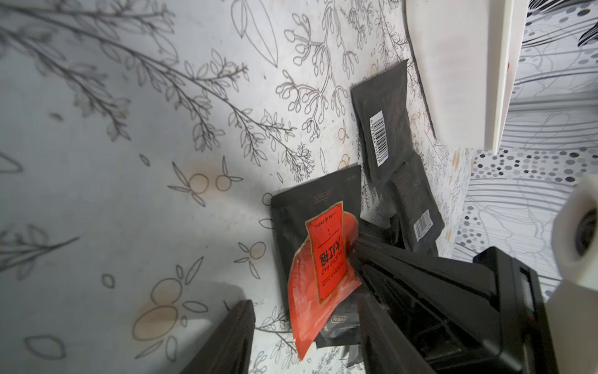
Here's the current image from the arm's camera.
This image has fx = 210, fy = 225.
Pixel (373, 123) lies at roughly 5.8 in from the camera.
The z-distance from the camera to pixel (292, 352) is 5.0 in.
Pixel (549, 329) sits 4.2 in from the camera.
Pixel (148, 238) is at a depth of 2.6 in.
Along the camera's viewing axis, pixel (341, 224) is 5.4 in out.
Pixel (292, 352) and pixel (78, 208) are 5.0 in apart.
